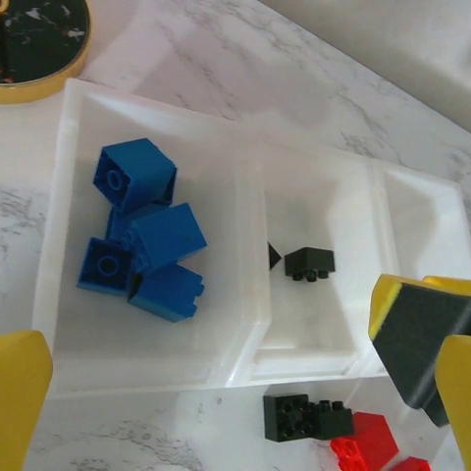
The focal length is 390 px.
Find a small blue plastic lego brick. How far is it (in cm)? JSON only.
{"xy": [134, 176], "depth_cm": 23.8}
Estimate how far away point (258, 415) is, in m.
0.299
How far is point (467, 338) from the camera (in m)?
0.086
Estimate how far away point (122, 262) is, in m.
0.263
